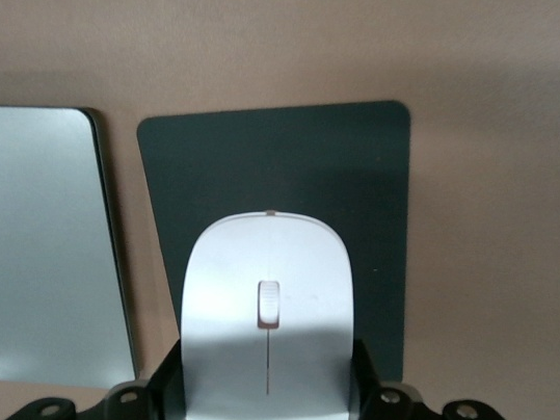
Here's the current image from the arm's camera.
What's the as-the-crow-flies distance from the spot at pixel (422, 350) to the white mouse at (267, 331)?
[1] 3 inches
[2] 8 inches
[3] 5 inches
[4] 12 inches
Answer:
2
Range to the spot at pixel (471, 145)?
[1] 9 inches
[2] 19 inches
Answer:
1
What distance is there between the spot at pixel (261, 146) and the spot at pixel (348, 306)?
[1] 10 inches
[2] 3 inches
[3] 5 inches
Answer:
3
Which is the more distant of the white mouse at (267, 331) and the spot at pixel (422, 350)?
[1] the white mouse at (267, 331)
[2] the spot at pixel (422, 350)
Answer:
2
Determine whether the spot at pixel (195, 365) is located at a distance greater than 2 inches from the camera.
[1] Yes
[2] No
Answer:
1
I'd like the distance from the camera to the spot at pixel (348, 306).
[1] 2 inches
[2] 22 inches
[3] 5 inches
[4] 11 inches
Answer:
3
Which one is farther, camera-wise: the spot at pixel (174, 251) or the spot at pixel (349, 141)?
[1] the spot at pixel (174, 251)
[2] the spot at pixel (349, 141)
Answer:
1
